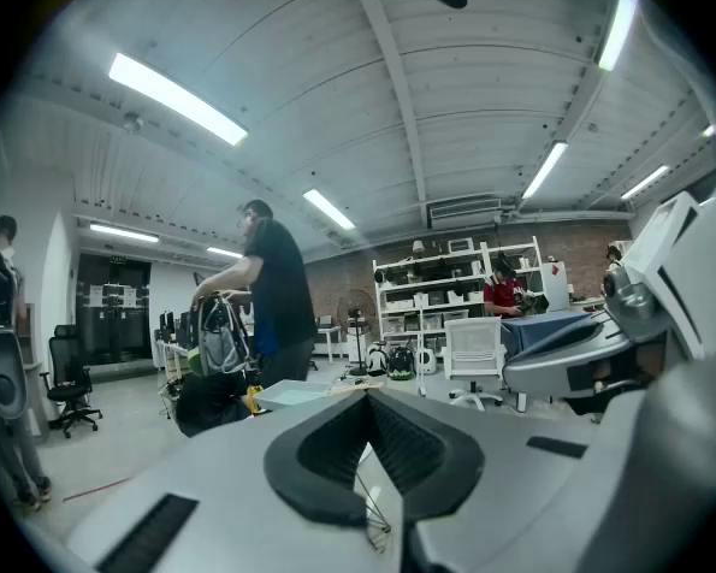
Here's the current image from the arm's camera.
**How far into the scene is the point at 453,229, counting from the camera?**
Roughly 328.9 centimetres.

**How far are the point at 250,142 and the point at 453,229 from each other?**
Roughly 349.0 centimetres.

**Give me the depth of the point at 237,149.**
Roughly 148.0 centimetres.

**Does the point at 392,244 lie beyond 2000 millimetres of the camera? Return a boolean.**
True

